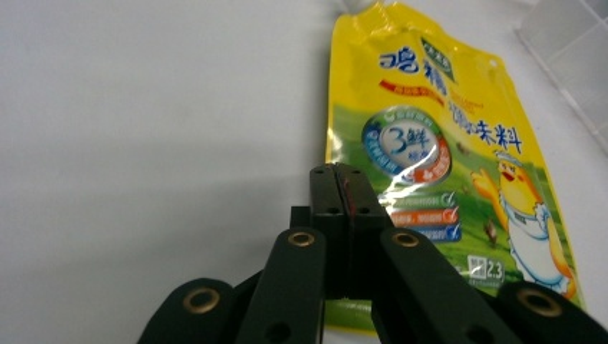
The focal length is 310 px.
Prompt: Measure how much further back the pouch at x=443, y=142 is relative to pixel x=26, y=235. Use inches.
Response: 2.4 inches.

Prompt: Give me the depth of pixel x=98, y=115. Use inches.
Response: 4.4 inches.

Prompt: i need the depth for pixel x=161, y=112
Use inches.
Response: 4.9 inches.

Prompt: What depth would a depth sensor at the camera report for pixel x=139, y=50? Use inches.
Response: 5.2 inches.

Prompt: Find the depth of pixel x=116, y=287. Use inches.
Response: 3.6 inches.

